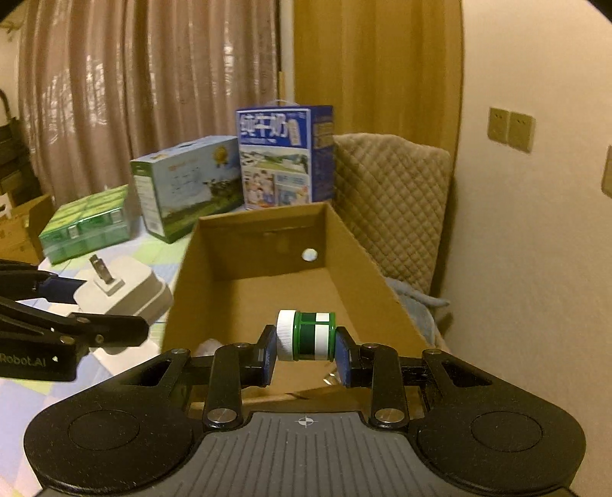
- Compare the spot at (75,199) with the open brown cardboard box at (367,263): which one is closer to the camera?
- The open brown cardboard box at (367,263) is closer.
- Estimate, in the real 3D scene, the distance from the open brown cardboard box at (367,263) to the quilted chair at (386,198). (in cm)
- About 49.9 centimeters apart.
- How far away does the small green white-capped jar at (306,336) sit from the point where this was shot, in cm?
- The camera is 13.6 centimeters from the small green white-capped jar at (306,336).
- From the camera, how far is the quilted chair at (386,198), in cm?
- Approximately 75.6 centimeters.
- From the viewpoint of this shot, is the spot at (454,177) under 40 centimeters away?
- No
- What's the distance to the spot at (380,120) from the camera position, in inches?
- Looks like 27.3 inches.
